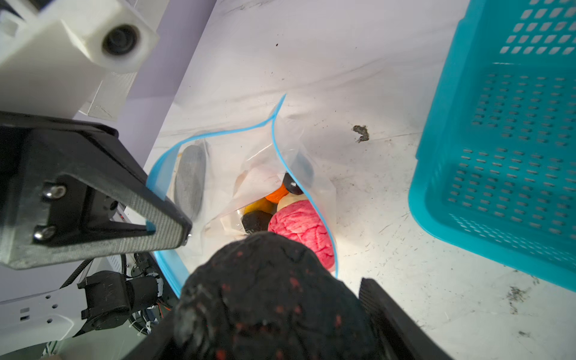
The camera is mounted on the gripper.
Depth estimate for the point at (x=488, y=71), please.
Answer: 268 mm
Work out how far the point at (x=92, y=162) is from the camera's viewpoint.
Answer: 102 mm
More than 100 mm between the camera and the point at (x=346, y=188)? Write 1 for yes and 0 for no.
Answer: 1
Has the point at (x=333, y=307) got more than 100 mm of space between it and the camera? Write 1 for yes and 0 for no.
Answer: 0
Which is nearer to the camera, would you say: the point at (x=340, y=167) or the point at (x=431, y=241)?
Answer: the point at (x=431, y=241)
